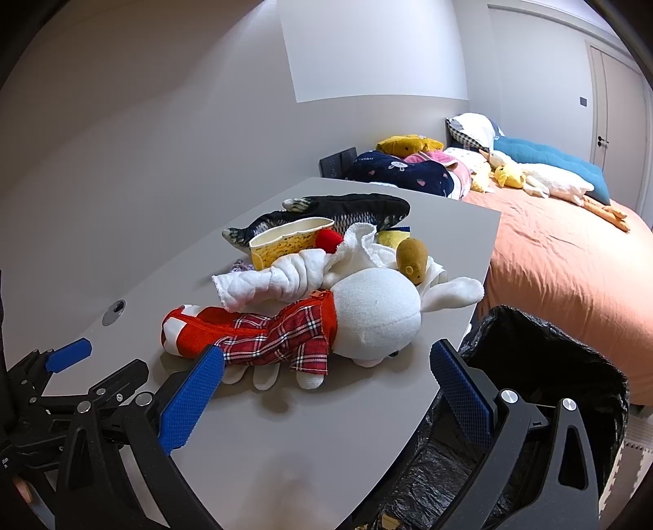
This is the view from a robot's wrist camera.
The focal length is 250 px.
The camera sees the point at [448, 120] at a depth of 1.381 meters.
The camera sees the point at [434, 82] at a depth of 1.112 meters.
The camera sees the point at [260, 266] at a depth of 0.264 meters.
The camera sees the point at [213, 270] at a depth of 0.372 meters.
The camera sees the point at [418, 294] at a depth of 0.210 meters.
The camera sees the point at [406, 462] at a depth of 0.189 meters.
